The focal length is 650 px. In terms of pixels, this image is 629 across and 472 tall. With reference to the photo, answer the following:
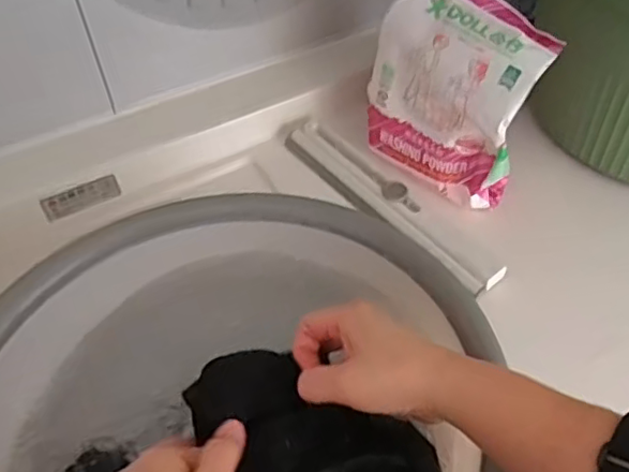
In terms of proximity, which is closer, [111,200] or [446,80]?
[446,80]

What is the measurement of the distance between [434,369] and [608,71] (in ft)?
1.25

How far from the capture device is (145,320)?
0.56 metres

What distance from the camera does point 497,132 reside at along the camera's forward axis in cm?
58.3

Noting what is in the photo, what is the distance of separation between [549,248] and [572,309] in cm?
8.0

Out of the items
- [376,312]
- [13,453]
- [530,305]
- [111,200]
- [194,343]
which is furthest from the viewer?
[530,305]

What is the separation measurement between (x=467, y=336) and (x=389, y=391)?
102 millimetres

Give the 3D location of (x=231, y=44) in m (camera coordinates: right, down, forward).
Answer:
(-0.086, -0.204, 0.714)

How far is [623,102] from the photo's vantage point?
60.7 cm

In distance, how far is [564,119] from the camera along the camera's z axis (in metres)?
0.69

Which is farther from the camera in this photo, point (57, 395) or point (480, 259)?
point (480, 259)

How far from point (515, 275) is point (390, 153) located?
0.24m

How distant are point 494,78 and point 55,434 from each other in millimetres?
451

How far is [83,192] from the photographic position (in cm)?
67.8

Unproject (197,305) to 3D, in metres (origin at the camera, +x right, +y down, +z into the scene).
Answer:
(-0.094, 0.057, 0.563)

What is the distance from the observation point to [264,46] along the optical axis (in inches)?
28.61

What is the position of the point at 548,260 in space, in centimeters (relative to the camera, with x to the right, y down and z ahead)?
(28.5, 3.0, 76.9)

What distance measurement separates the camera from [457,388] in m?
0.39

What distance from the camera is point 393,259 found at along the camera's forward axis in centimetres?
52.7

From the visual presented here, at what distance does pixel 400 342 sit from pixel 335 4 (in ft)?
1.54

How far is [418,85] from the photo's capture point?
2.043 ft

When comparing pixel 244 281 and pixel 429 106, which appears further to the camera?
pixel 429 106

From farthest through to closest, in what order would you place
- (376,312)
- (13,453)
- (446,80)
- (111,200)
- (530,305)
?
(530,305) > (111,200) > (446,80) > (13,453) > (376,312)
